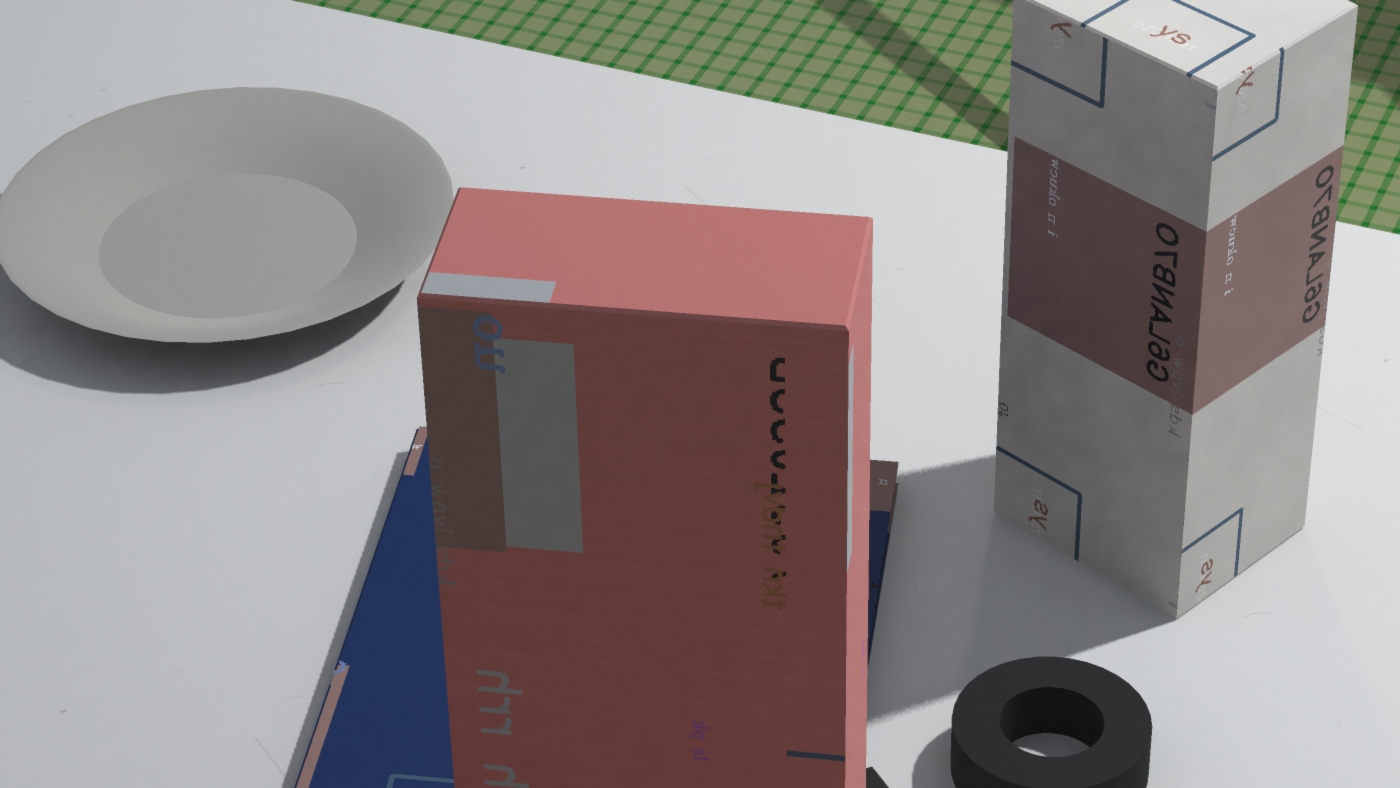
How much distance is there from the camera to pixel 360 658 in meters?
1.17

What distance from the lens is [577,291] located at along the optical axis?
2.431 ft

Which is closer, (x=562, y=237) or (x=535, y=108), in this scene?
(x=562, y=237)

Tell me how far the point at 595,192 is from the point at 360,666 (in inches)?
11.54

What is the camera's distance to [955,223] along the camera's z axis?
1.38 metres

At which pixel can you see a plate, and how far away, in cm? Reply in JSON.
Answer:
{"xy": [223, 214], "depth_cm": 138.3}

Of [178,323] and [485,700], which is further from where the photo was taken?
[178,323]

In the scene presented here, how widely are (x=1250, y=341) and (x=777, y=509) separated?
1.377ft

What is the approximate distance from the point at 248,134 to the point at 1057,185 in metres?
0.40

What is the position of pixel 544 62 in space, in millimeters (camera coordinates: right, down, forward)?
(-62, -133, 1474)

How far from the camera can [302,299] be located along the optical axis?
133.7 cm

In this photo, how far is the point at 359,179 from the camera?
139.1 cm

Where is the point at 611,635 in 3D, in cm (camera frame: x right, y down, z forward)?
(-1.9, 5.2, 78.7)

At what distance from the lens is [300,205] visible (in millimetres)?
1387

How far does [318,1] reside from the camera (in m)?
2.75

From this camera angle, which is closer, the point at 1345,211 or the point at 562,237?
the point at 562,237

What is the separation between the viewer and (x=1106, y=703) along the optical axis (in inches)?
44.47

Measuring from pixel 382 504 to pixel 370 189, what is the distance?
0.18m

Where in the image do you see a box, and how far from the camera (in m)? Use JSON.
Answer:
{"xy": [1167, 279], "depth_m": 1.122}
